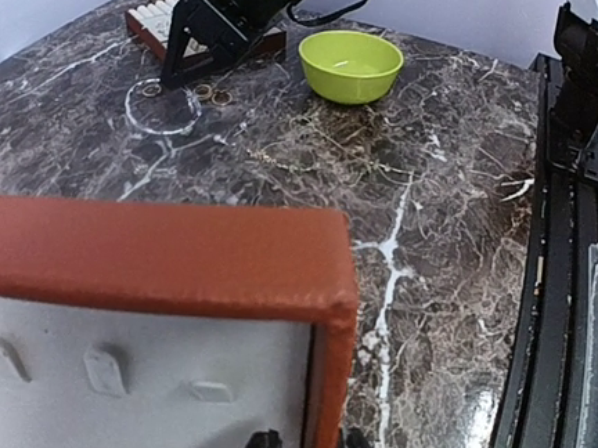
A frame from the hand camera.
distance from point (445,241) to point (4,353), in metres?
0.338 m

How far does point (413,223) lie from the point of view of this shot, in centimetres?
38.3 cm

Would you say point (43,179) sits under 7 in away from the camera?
no

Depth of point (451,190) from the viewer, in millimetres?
413 mm

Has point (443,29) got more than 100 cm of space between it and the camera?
no

